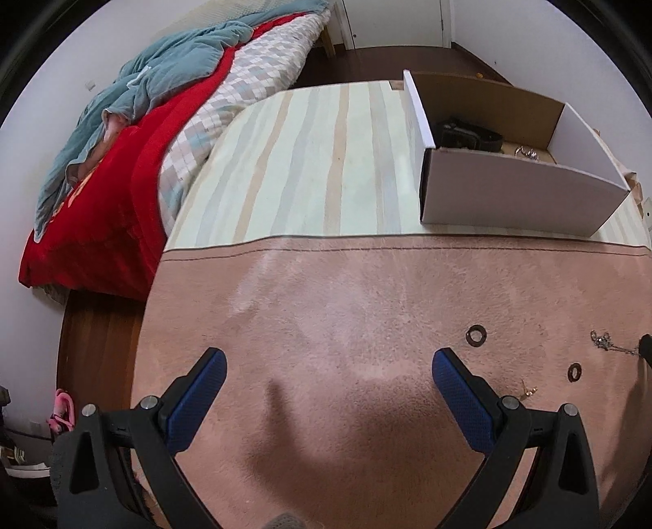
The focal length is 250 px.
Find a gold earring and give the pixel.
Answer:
[529,391]

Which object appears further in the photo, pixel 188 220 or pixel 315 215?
pixel 188 220

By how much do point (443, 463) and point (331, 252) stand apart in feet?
0.534

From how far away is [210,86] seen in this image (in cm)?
33.8

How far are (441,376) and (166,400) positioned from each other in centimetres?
11.3

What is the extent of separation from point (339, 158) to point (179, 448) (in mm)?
239

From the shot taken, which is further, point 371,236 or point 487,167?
point 371,236

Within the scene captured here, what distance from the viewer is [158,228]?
0.263 m

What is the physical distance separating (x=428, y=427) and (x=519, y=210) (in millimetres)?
154

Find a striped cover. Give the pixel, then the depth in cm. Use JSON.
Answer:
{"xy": [309, 162], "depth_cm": 22.3}

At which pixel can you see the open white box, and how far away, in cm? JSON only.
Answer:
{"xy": [509, 195], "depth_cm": 12.2}

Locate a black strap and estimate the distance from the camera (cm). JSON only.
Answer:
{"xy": [465, 136], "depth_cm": 16.0}

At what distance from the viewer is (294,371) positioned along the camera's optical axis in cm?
15.0

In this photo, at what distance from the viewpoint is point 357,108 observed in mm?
250

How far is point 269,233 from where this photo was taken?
0.648 ft

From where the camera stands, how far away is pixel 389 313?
0.152 meters

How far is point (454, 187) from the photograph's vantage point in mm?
129

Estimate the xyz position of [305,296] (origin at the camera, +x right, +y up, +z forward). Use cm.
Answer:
(-1.6, -1.3, 17.0)

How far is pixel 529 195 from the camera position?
11.6cm

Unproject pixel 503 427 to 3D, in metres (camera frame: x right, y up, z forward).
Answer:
(0.055, -0.048, 0.053)
